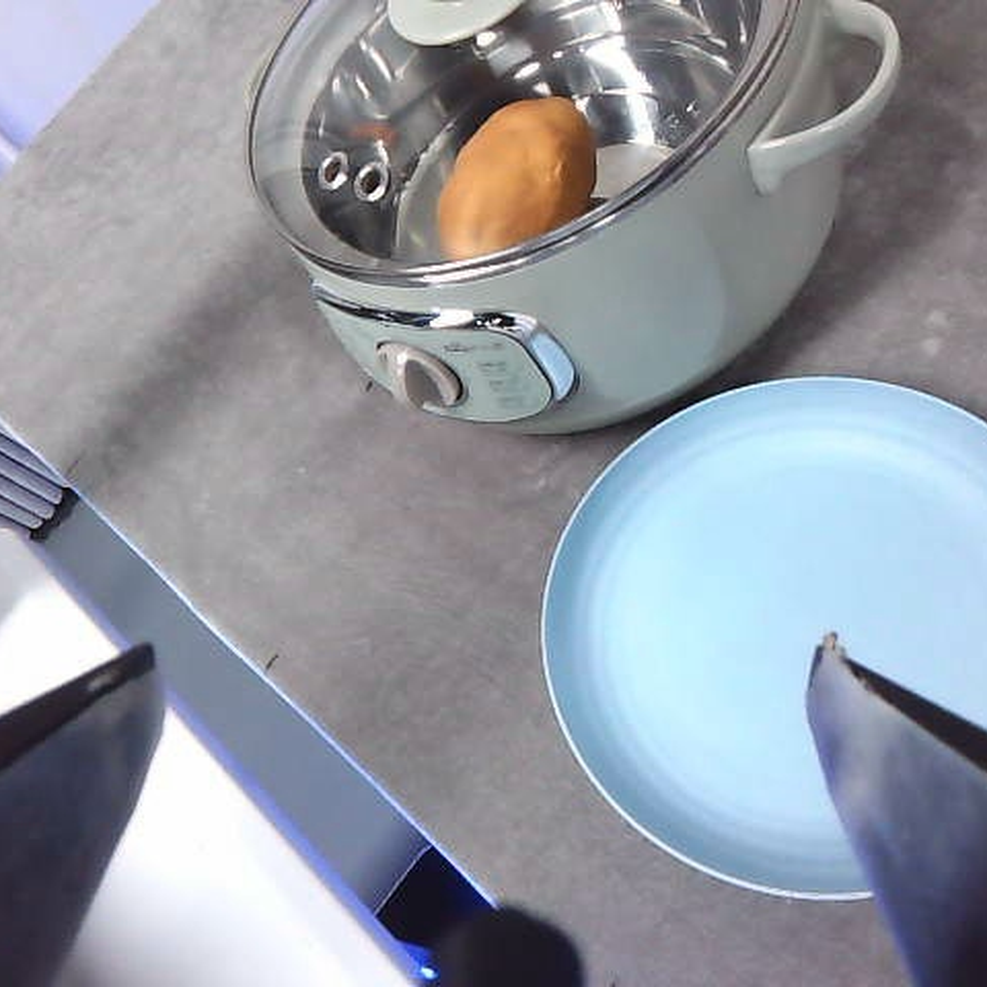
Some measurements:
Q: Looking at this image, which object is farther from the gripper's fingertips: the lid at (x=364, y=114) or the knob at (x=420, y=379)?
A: The lid
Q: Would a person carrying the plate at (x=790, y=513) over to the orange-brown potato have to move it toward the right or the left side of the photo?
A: Left
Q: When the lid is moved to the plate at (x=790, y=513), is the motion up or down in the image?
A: Down
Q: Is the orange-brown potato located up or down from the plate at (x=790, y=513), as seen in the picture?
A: Up
